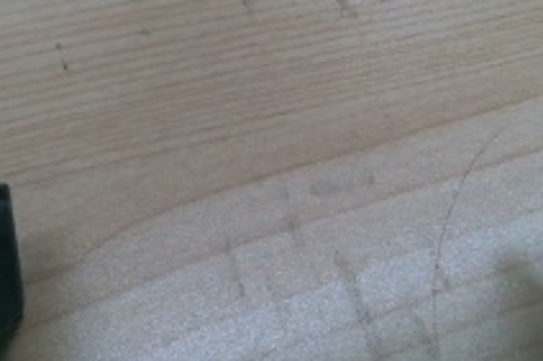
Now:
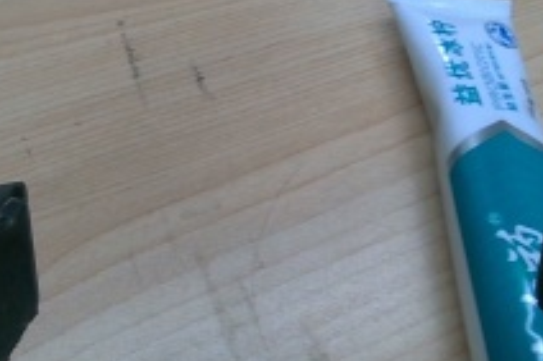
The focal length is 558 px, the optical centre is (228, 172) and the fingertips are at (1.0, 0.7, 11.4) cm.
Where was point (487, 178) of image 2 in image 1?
out of view
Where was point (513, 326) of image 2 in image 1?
out of view
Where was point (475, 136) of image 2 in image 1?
out of view
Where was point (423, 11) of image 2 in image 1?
out of view
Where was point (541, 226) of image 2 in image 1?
out of view
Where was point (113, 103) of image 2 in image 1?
[201, 8]
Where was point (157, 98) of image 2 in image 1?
[269, 7]
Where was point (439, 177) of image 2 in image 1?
out of view
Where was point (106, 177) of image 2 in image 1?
[187, 117]
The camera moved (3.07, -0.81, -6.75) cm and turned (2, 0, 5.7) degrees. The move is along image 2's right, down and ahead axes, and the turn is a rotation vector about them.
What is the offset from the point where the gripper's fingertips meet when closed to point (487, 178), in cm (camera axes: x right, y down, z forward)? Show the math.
Same point in image 1: out of view, so can't triangulate
Estimated depth ≈ 15.0 cm
Right of the camera = (x - centre x) · depth / focal length = (487 - 228) · 15.0 / 558 = 7.0 cm
Down from the camera = (y - centre y) · depth / focal length = (178 - 172) · 15.0 / 558 = 0.2 cm
From the fingertips = (right, down, depth) - fingertips = (7.0, 0.2, 15.0) - (1.0, 0.7, 11.4) = (6.0, -0.5, 3.6) cm
Would closing now pinch that exact spot? no
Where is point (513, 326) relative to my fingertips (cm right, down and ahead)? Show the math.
Same point in image 1: out of view, so can't triangulate
Estimated depth ≈ 12.9 cm
Right of the camera = (x - centre x) · depth / focal length = (513 - 228) · 12.9 / 558 = 6.6 cm
Down from the camera = (y - centre y) · depth / focal length = (326 - 172) · 12.9 / 558 = 3.6 cm
From the fingertips = (right, down, depth) - fingertips = (6.6, 3.6, 12.9) - (1.0, 0.7, 11.4) = (5.6, 2.9, 1.5) cm
Would closing now pinch that exact spot? no
